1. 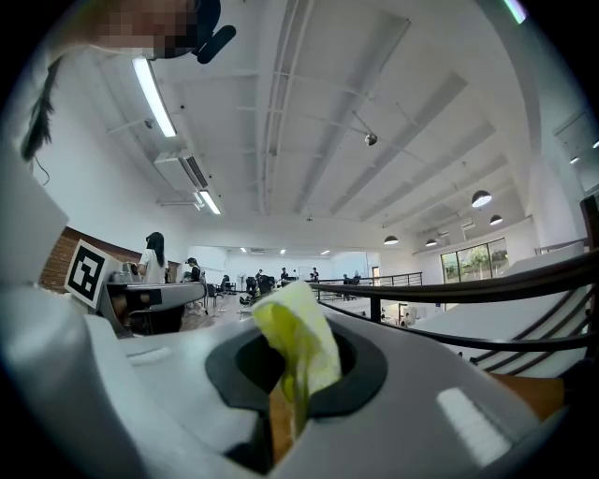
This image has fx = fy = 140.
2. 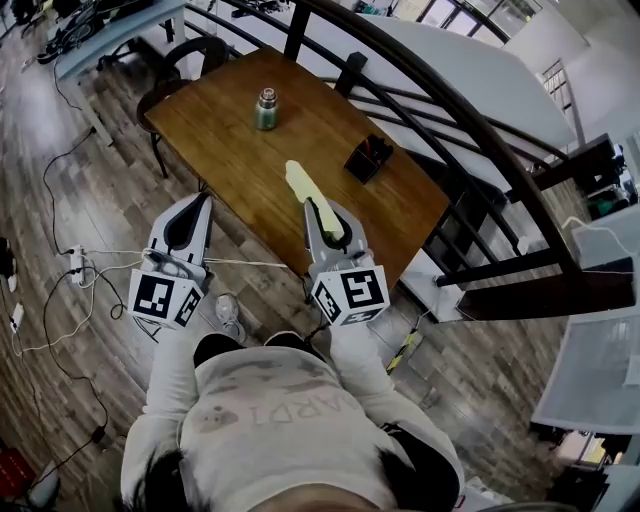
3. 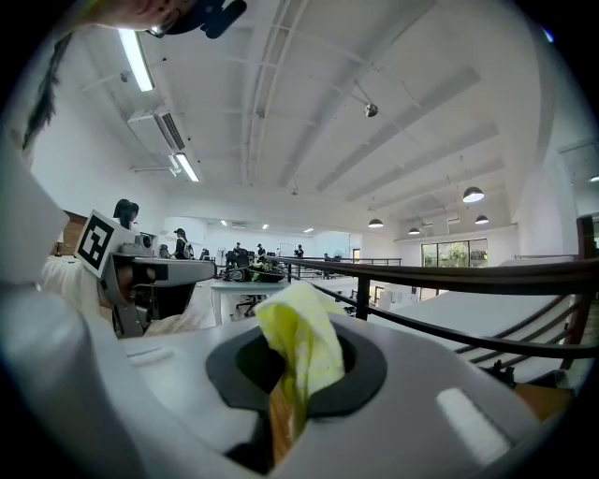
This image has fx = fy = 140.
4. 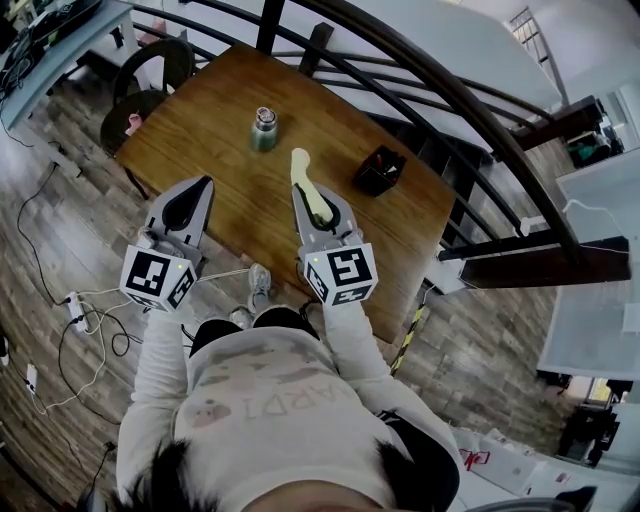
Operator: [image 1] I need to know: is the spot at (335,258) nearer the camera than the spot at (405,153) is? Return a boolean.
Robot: false
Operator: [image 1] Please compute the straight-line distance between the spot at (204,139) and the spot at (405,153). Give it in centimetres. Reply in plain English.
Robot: The actual distance between the spot at (204,139) and the spot at (405,153) is close to 457 cm.
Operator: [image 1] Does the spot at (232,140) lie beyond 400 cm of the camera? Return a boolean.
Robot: false
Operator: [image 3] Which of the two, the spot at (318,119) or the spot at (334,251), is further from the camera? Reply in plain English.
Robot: Of the pair the spot at (318,119) and the spot at (334,251), the one farther out is the spot at (334,251).
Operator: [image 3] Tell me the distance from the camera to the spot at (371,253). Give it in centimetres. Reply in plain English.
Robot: Relative to the camera, the spot at (371,253) sits at a depth of 635 cm.
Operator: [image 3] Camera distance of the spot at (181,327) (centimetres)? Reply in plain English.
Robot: The photo places the spot at (181,327) at a depth of 155 cm.
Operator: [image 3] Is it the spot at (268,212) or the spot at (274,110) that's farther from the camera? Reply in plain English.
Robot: Out of the spot at (268,212) and the spot at (274,110), the one further from the camera is the spot at (268,212).
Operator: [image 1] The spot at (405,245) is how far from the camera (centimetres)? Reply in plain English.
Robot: The distance from the camera to the spot at (405,245) is 608 cm.
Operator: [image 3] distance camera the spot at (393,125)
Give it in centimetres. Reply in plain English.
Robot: The estimated depth of the spot at (393,125) from the camera is 225 cm.
